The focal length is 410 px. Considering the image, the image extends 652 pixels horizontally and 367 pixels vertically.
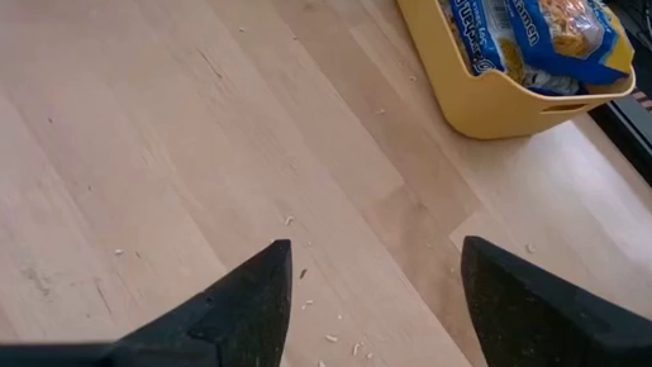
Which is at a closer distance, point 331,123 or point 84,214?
point 84,214

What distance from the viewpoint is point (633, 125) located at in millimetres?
401

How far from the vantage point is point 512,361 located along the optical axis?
0.081 meters

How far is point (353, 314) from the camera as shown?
0.821 ft

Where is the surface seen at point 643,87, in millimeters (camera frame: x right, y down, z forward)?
(1772, -533, 2209)

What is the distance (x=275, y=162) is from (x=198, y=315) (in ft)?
0.707

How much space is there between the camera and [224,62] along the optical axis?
297 mm

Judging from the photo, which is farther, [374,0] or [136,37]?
[374,0]

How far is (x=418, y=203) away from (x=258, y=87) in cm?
14.3

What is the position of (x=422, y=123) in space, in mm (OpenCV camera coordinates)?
(79, -49, 334)

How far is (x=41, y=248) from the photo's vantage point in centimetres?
21.4

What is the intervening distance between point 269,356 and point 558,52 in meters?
0.282

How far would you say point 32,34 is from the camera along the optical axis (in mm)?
260

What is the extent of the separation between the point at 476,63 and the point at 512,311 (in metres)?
0.264

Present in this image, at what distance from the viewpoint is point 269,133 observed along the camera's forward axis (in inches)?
11.19

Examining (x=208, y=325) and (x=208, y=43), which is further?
(x=208, y=43)

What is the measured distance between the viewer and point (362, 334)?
0.247m

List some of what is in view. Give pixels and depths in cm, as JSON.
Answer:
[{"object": "yellow bin", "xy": [505, 51], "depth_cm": 29.6}]
